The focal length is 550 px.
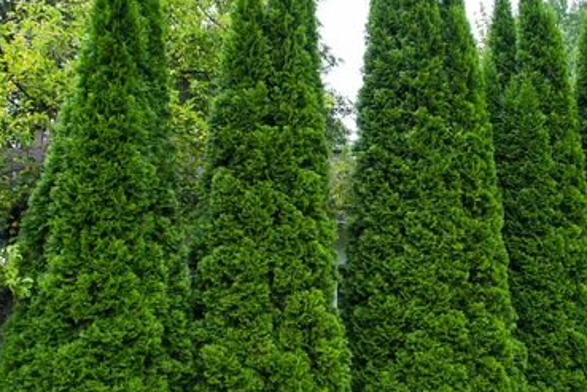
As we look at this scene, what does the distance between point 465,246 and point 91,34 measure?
386cm

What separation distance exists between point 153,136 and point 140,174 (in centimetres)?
46

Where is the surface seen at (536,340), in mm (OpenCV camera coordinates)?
(2653, 1567, 5773)

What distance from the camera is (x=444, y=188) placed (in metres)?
5.47

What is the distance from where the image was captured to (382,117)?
5749 mm

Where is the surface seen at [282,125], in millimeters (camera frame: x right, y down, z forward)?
(-93, -644, 5069)

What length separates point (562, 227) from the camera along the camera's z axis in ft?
19.9

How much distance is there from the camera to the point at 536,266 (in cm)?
589

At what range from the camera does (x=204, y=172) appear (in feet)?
16.8

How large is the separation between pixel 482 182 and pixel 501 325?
1.47 metres

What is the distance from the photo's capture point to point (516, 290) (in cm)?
595

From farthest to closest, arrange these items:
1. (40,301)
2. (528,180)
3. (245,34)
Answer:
(528,180)
(245,34)
(40,301)

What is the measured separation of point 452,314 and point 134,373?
290 centimetres

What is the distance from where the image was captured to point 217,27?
7746 millimetres

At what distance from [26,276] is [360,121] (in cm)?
346

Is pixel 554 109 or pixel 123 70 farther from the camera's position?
pixel 554 109

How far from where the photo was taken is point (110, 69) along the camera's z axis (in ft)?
14.8

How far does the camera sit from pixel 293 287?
15.6ft

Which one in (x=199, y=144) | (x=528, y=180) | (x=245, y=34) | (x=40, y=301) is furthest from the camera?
(x=199, y=144)

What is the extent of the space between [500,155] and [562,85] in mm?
1177

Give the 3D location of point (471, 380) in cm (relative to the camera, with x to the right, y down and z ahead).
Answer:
(170, 175, 507)

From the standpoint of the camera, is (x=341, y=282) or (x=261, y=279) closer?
(x=261, y=279)

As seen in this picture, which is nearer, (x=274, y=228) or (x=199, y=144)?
(x=274, y=228)
